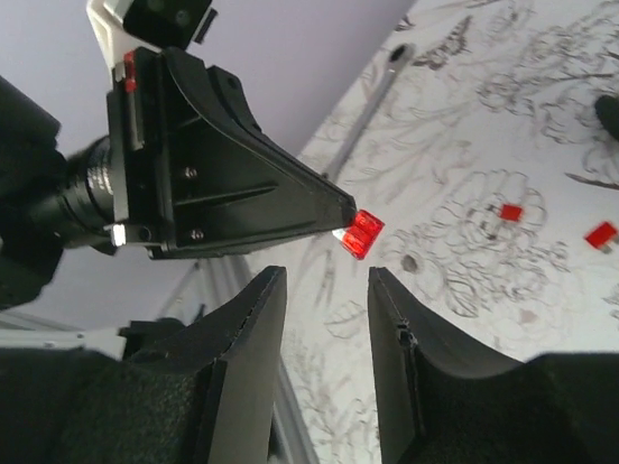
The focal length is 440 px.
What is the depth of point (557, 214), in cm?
34.1
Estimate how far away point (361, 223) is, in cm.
18.1
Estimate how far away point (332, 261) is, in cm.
51.7
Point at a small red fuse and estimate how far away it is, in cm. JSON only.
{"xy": [359, 235], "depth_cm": 18.2}
